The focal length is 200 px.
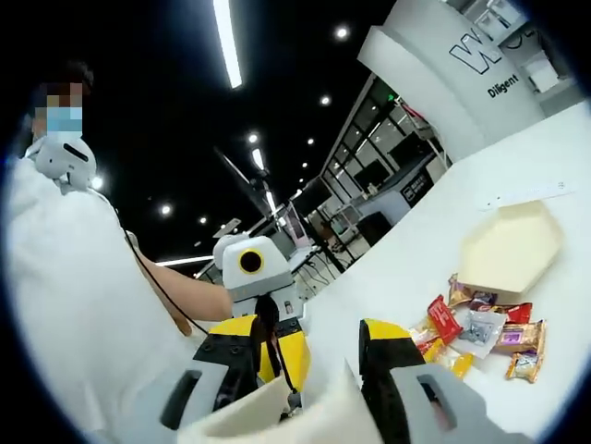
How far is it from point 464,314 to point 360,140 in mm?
4959

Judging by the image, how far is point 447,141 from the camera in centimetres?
190.5

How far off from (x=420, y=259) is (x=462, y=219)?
0.542ft

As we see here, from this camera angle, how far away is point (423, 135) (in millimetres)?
2080

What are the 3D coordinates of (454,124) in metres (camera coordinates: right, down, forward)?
(1.841, -1.329, 1.644)

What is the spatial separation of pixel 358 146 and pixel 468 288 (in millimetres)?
5052

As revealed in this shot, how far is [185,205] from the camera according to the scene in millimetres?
3521

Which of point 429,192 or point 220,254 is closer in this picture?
point 220,254

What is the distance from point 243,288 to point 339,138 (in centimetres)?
544.8

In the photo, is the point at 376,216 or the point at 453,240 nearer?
the point at 453,240

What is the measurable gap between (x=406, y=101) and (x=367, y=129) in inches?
84.33

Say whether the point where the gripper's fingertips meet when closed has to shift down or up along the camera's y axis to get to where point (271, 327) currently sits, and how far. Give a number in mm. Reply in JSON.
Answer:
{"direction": "down", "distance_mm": 50}

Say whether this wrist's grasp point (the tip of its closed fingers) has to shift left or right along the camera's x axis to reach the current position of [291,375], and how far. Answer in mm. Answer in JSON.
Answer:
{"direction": "left", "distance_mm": 22}

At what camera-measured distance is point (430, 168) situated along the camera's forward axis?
6.899ft

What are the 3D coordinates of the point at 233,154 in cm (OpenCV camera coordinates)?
(-142.2, -145.1, 335.0)

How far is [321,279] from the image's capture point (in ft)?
11.528

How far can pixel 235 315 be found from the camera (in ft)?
0.589

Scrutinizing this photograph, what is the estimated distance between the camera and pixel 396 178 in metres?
2.424

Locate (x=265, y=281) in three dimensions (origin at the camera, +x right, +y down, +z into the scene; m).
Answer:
(-0.046, 0.056, 0.206)

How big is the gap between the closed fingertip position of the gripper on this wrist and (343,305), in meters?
0.421

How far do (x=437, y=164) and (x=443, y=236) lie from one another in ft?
7.784

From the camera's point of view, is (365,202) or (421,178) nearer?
(421,178)

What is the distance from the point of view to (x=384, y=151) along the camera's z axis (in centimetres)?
402.9

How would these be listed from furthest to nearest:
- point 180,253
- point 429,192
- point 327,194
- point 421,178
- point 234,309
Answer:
point 180,253 → point 327,194 → point 421,178 → point 429,192 → point 234,309

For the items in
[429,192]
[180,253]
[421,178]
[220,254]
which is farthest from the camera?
[180,253]

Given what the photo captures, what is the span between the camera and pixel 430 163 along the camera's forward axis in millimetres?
2098

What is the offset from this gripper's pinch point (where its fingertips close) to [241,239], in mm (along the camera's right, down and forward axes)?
(-93, -45, 104)
